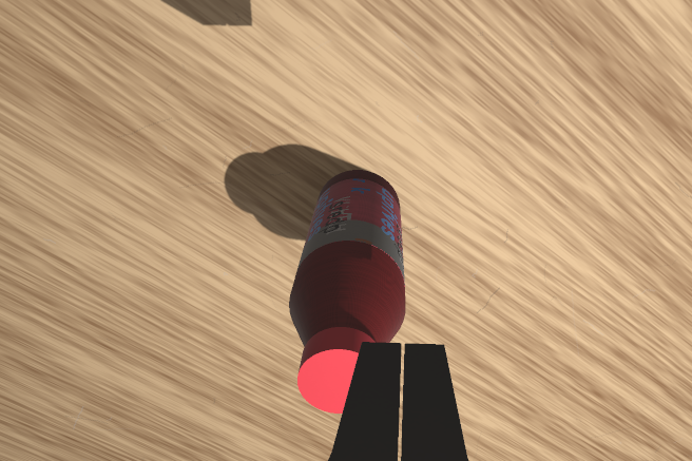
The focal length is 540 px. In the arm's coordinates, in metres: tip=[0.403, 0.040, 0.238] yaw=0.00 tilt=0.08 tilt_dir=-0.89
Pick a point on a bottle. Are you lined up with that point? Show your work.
Bottle: pixel (347, 283)
Where the gripper would land: (391, 115)
Error right in the image: about -0.018 m
Error up in the image: about -0.037 m
Image right, in the arm's axes = (cos(yaw), sin(yaw)) = (cos(0.00), sin(0.00)) = (1.000, 0.000)
Image up, in the arm's axes = (-sin(yaw), cos(yaw)) = (0.000, 1.000)
Move = error right * image right + error up * image up = -0.018 * (1.000, 0.000) + (-0.037) * (0.000, 1.000) = (-0.018, -0.037) m
Goal = tip + move = (0.403, 0.040) + (-0.018, -0.037) = (0.385, 0.003) m
Distance to move = sqrt((-0.018)^2 + (-0.037)^2) = 0.041 m
Lined up (within 0.02 m)? 0.041 >= 0.02, so no
